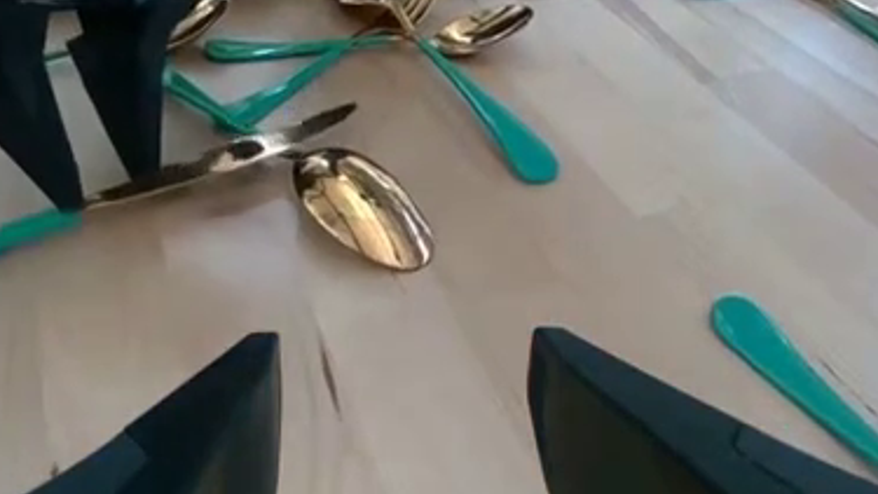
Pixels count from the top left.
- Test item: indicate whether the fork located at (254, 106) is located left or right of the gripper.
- Left
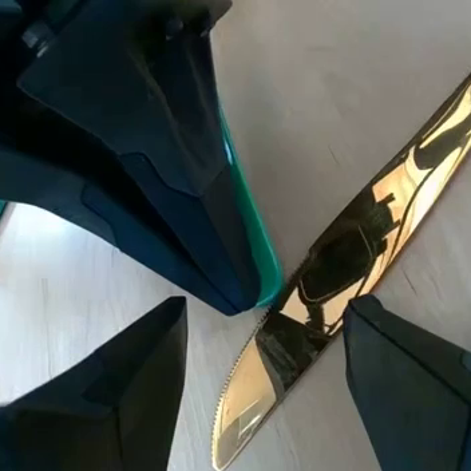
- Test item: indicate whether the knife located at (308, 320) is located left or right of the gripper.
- Right
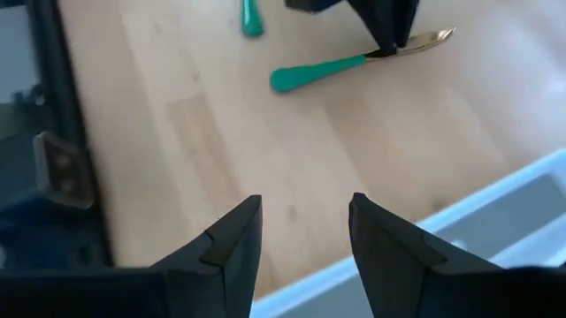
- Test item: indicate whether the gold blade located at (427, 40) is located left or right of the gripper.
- Right
